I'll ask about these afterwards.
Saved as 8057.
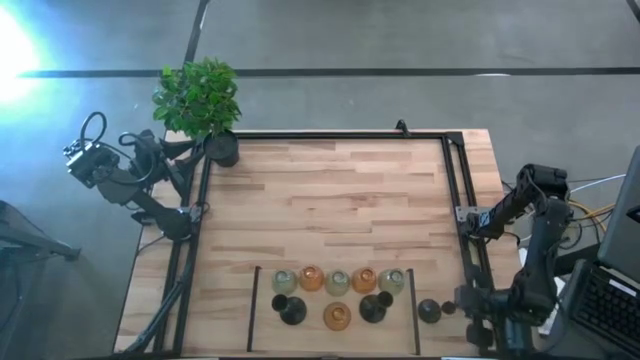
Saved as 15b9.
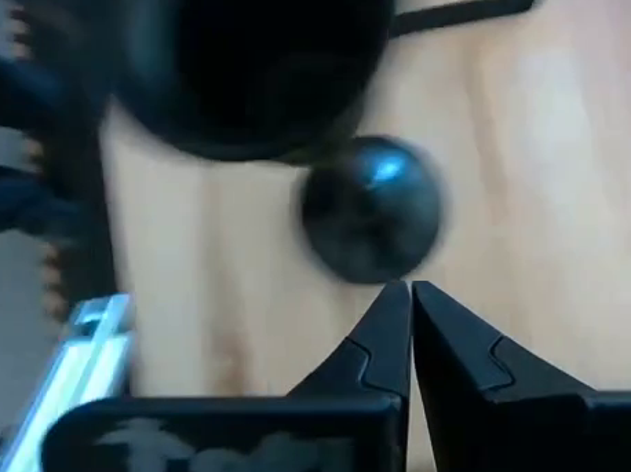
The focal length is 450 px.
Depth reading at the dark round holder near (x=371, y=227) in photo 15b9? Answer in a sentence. As far as I can tell, the dark round holder near (x=371, y=227) in photo 15b9 is 19.0 centimetres from the camera.
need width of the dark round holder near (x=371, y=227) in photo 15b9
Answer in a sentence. The width of the dark round holder near (x=371, y=227) in photo 15b9 is 6.7 centimetres.
